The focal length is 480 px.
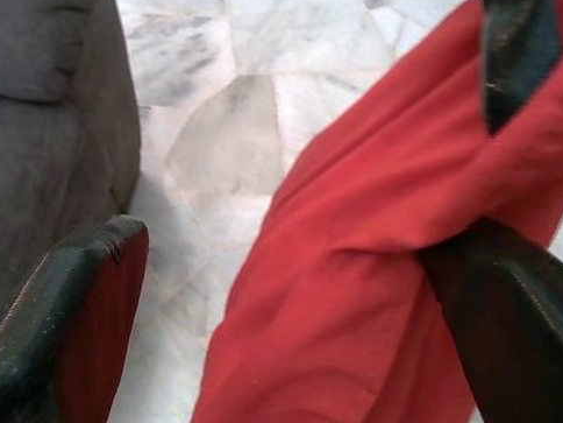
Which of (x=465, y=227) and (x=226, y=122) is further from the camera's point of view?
(x=226, y=122)

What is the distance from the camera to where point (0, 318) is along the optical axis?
0.197 ft

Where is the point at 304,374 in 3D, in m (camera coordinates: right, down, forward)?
(0.005, 0.034, 0.100)

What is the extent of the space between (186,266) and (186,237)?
6.1 centimetres

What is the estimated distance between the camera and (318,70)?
1130 millimetres

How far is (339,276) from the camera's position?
10.1 centimetres

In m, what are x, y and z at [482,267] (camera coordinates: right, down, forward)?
(0.032, 0.009, 0.076)

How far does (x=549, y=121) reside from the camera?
67 mm

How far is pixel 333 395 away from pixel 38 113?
0.531 meters

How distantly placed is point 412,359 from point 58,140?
21.03 inches

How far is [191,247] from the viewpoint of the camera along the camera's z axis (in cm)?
90.8

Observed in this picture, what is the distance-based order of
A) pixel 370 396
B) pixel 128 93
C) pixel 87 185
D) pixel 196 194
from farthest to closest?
pixel 196 194, pixel 128 93, pixel 87 185, pixel 370 396

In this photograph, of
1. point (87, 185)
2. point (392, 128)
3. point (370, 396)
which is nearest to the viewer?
point (370, 396)

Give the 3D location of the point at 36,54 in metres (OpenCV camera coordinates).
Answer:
(-0.257, -0.165, 0.481)

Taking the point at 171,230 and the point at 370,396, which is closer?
the point at 370,396

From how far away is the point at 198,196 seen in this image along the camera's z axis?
0.962 m

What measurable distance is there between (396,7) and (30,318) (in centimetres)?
133.4

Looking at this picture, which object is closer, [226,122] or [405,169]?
[405,169]

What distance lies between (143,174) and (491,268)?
3.192 feet

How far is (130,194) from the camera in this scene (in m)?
0.933

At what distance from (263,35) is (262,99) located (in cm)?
21.0

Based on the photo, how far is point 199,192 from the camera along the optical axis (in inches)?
38.07

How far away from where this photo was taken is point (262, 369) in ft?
0.347
